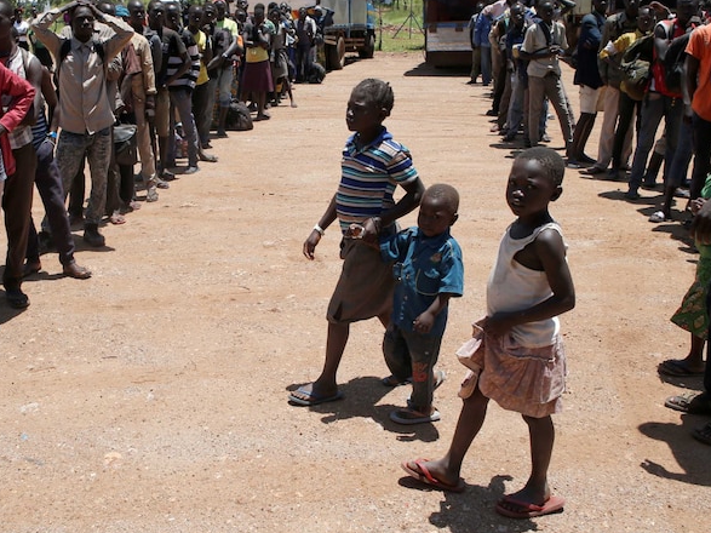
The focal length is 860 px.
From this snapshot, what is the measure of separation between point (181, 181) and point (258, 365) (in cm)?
510

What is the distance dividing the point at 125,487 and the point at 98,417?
68 cm

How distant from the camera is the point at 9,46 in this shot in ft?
17.5

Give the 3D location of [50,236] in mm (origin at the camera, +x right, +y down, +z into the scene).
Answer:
(-2408, -234, 6738)

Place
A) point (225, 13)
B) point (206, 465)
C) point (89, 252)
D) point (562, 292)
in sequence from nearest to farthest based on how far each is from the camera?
point (562, 292) < point (206, 465) < point (89, 252) < point (225, 13)

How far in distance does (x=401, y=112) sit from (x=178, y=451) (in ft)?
39.1

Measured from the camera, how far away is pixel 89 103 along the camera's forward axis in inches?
244

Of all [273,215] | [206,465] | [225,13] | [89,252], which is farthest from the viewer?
[225,13]

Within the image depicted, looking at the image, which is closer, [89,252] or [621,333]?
[621,333]

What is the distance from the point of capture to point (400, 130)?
1288cm

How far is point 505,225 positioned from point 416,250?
384 centimetres

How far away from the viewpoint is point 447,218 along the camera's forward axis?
11.5 ft

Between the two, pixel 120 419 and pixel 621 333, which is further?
pixel 621 333

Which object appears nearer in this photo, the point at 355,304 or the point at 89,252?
the point at 355,304

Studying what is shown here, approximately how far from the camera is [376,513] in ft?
10.6

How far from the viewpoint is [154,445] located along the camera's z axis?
146 inches

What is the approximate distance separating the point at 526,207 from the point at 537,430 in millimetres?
817

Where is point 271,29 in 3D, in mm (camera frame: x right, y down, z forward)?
(-1387, -3933, 14195)

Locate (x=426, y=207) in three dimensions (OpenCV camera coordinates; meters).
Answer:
(0.29, -0.24, 3.50)

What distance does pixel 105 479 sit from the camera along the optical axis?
136 inches

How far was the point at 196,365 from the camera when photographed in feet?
15.0

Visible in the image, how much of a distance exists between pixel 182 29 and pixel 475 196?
3825 mm

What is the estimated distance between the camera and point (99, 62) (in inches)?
247
